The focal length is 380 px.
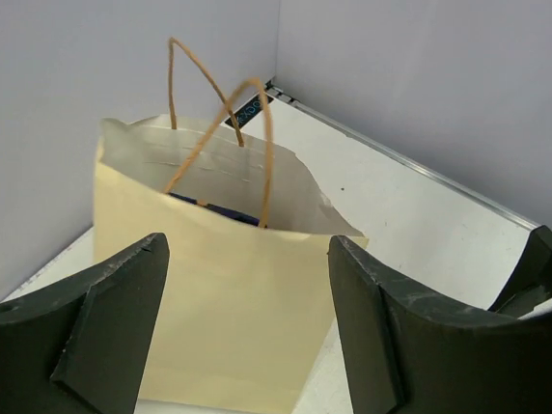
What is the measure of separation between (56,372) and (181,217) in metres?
0.199

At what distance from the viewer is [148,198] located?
26.5 centimetres

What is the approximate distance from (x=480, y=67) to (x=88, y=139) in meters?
0.537

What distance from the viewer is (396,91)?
0.631 m

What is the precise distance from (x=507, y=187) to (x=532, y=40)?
0.237m

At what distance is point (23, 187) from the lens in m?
0.426

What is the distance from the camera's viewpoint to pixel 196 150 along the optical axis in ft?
1.149

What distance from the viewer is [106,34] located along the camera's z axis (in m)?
0.413

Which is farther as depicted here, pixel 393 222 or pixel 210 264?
pixel 393 222

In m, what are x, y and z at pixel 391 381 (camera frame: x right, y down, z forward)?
(0.024, 0.036, 0.079)

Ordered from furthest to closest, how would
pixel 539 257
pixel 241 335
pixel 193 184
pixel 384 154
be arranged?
pixel 384 154 > pixel 193 184 > pixel 241 335 > pixel 539 257

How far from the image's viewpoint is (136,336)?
116mm

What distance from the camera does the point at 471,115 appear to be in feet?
1.912

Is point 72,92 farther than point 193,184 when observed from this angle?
Yes

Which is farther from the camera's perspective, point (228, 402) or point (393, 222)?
point (393, 222)

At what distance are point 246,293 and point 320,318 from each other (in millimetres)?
68

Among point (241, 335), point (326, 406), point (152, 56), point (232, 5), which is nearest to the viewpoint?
point (241, 335)

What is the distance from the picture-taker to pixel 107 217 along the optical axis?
0.281 meters

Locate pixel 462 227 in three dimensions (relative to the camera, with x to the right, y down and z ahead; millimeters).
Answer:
(282, 30, 581)

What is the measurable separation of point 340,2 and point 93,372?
63.2 centimetres

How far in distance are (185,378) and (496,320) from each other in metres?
0.369

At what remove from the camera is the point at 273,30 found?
680mm

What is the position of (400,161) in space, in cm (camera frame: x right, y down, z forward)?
(21.6, -7.9, 66.7)
